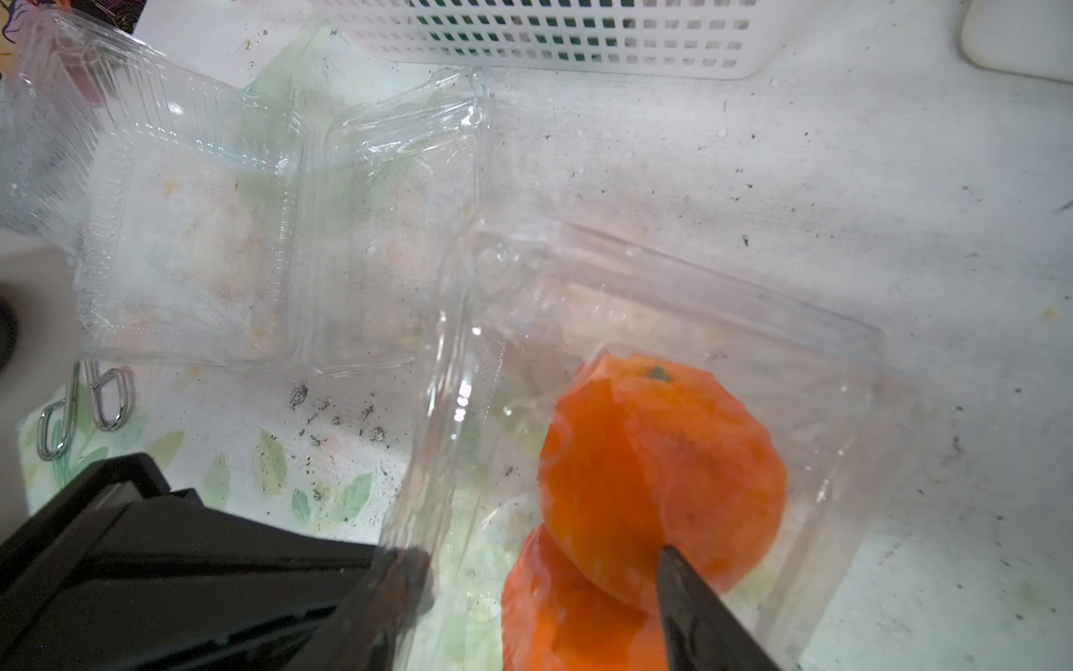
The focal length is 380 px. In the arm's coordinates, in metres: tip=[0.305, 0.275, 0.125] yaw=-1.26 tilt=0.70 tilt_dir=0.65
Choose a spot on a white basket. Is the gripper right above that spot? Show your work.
White basket: at (687, 38)
Going straight down, the gripper lands at: (586, 490)
Error right in the picture ≈ 0.063 m
Error up in the picture ≈ 0.222 m
Picture right, in the arm's axes = (cos(yaw), sin(yaw)) = (cos(-1.26), sin(-1.26)) = (0.306, -0.952)
Picture up, in the arm's axes = (-sin(yaw), cos(yaw)) = (0.952, 0.306)
Move = error right × picture right + error up × picture up = 0.063 × (0.306, -0.952) + 0.222 × (0.952, 0.306) = (0.231, 0.008) m
New position = tip + move = (0.305, 0.275) + (0.231, 0.008) = (0.536, 0.283) m
Distance to move = √(0.231² + 0.008²) = 0.231 m
Lined up (within 0.02 m)? 0.231 ≥ 0.02, so no
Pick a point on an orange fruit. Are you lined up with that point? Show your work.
Orange fruit: at (568, 627)
Going straight down, the gripper lands at: (586, 490)
Error right in the picture ≈ 0.007 m, ignoring height (the point only appears left of the landing spot because of the viewpoint)
Error up in the picture ≈ -0.020 m
Picture right, in the arm's axes = (cos(yaw), sin(yaw)) = (cos(-1.26), sin(-1.26)) = (0.306, -0.952)
Picture up, in the arm's axes = (-sin(yaw), cos(yaw)) = (0.952, 0.306)
Move = error right × picture right + error up × picture up = 0.007 × (0.306, -0.952) + (-0.020) × (0.952, 0.306) = (-0.017, -0.013) m
New position = tip + move = (0.305, 0.275) + (-0.017, -0.013) = (0.288, 0.262) m
Distance to move = √((-0.017)² + (-0.013)²) = 0.021 m
Lined up (within 0.02 m)? 0.021 ≥ 0.02, so no
